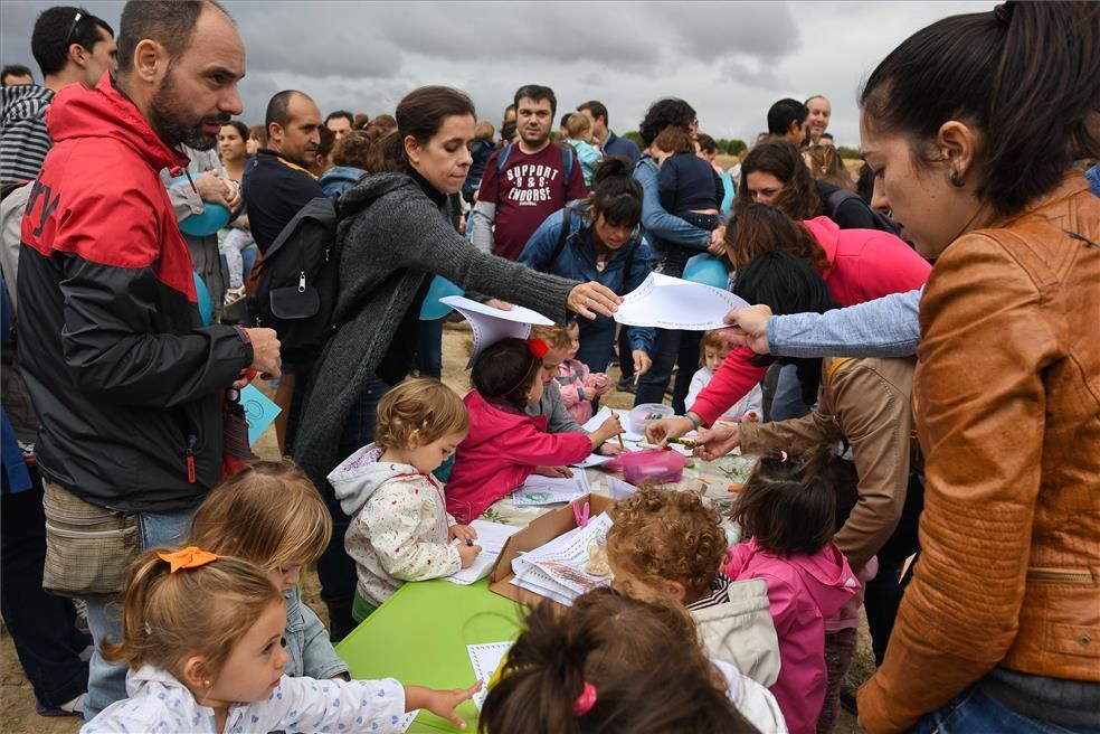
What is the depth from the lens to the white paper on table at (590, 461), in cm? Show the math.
Edges: (570, 465), (613, 459)
Physical size across the line of sight ≈ 16.6 cm
Apparent size = √((613 - 570)² + (465 - 459)²) = 43 px
Focal length ≈ 750 px
Depth = focal length · physical size / apparent size = 750 · 16.6 / 43 = 289.5 cm
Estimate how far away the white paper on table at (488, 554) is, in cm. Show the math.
Edges: (497, 522), (468, 585)
Physical size across the line of sight ≈ 19.9 cm
Apparent size = √((497 - 468)² + (585 - 522)²) = 69 px
Depth = focal length · physical size / apparent size = 750 · 19.9 / 69 = 216.3 cm
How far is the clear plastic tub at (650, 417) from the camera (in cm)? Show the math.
Edges: (631, 431), (668, 406)
Physical size across the line of sight ≈ 19.9 cm
Apparent size = √((668 - 631)² + (431 - 406)²) = 45 px
Depth = focal length · physical size / apparent size = 750 · 19.9 / 45 = 331.7 cm
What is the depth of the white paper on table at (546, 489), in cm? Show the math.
Edges: (511, 496), (590, 485)
Physical size across the line of sight ≈ 28.0 cm
Apparent size = √((590 - 511)² + (496 - 485)²) = 80 px
Depth = focal length · physical size / apparent size = 750 · 28.0 / 80 = 262.5 cm
